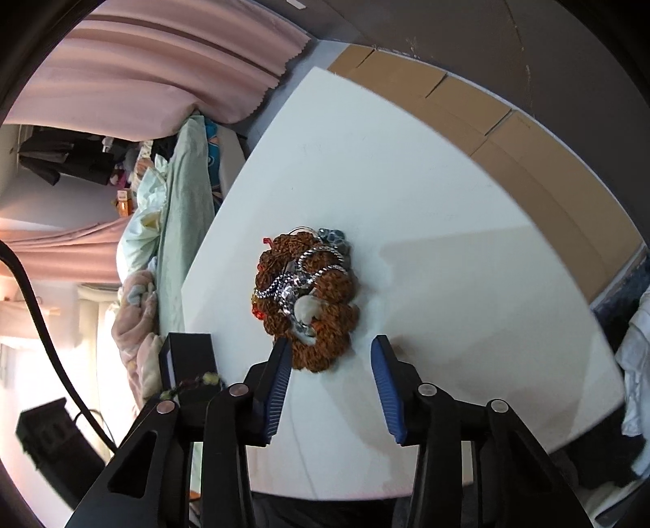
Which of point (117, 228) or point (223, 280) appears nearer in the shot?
point (223, 280)

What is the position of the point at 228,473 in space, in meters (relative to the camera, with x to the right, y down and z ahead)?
(-0.024, 0.046, 0.043)

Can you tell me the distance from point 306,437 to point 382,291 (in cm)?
12.5

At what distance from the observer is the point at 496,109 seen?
1.402 feet

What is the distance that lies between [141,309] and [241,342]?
0.573 meters

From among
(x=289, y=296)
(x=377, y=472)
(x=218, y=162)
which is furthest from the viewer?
(x=218, y=162)

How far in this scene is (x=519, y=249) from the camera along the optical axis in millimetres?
83

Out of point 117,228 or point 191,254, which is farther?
point 117,228

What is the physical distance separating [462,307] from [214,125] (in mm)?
1580

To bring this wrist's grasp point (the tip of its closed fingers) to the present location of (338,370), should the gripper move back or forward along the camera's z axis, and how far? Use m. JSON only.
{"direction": "forward", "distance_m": 0.021}

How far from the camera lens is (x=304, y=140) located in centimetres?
20.1

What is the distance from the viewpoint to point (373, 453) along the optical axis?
0.122 meters

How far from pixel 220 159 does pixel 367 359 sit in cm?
112.6

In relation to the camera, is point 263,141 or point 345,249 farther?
point 263,141

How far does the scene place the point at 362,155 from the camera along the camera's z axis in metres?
0.151

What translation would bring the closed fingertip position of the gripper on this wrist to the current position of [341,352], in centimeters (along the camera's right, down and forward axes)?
(0.7, 0.8, 1.7)

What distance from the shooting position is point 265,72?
43.38 inches

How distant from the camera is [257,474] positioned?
0.204 meters

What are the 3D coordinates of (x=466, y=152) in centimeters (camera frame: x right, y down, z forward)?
(34.6, -31.6, 49.8)

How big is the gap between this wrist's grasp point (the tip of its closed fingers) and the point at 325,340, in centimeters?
1.5

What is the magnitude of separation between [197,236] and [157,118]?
3.456ft

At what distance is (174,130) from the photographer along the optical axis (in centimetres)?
102.1

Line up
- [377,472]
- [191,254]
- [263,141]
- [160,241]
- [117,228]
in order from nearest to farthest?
1. [377,472]
2. [263,141]
3. [191,254]
4. [160,241]
5. [117,228]

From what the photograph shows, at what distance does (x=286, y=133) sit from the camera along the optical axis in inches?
8.88

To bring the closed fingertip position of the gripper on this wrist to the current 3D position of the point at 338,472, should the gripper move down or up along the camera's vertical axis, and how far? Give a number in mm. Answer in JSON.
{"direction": "down", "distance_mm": 98}

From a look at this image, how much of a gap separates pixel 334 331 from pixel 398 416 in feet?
0.249

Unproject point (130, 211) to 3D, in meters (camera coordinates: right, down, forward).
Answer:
(-1.539, -0.526, 1.446)
